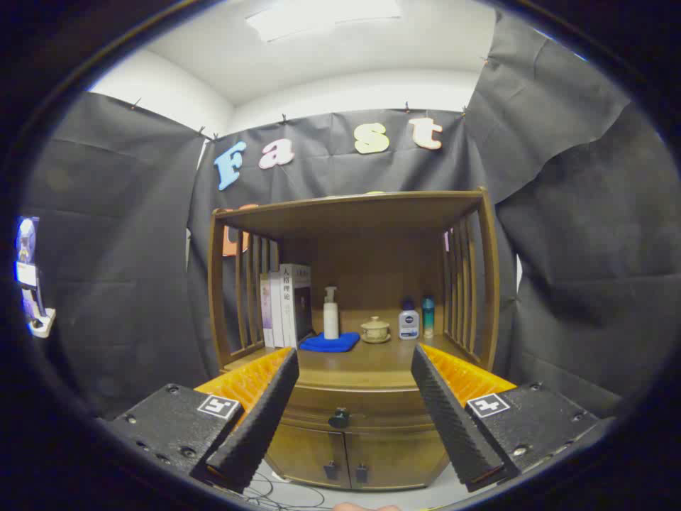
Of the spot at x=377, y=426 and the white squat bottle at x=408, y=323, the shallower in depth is the spot at x=377, y=426.
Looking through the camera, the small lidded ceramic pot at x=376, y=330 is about 70.7 cm away.
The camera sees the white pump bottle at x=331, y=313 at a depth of 73.4 cm.
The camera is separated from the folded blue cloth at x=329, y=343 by 66.3 cm.
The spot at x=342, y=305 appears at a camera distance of 84.8 cm.
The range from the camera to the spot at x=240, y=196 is 116.7 cm.
